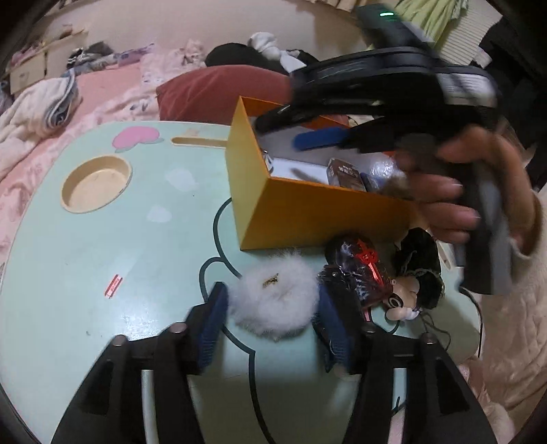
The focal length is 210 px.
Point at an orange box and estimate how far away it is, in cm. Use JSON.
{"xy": [276, 211], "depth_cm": 12.6}
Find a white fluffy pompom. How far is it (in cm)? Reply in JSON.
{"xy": [274, 299], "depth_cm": 11.6}
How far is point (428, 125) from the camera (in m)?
0.09
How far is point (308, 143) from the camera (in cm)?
19.5
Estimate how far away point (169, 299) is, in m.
0.12
